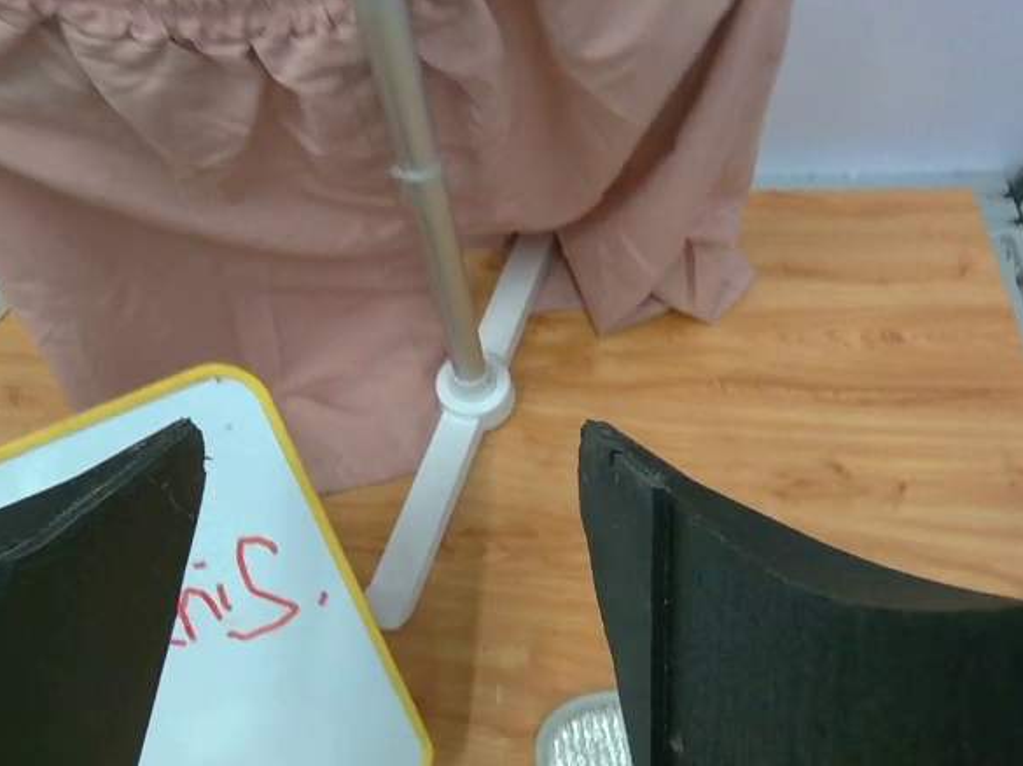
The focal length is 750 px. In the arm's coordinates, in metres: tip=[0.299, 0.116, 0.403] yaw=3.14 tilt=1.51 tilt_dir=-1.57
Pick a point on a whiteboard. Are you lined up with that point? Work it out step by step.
Whiteboard: at (280, 682)
Spot straight below the gripper: (512, 749)
Error right in the image ~ -0.113 m
Error up in the image ~ 0.019 m
Image right, in the arm's axes = (cos(yaw), sin(yaw)) = (cos(3.14), sin(3.14)) = (-1.000, 0.002)
Image up, in the arm's axes = (-sin(yaw), cos(yaw)) = (-0.002, -1.000)
Move = error right * image right + error up * image up = -0.113 * (-1.000, 0.002) + 0.019 * (-0.002, -1.000) = (0.113, -0.019) m
Target = tip + move = (0.299, 0.116) + (0.113, -0.019) = (0.412, 0.097) m
Length of the move = sqrt(0.113**2 + (-0.019)**2) = 0.115 m
Lined up (within 0.02 m)? 0.115 >= 0.02, so no
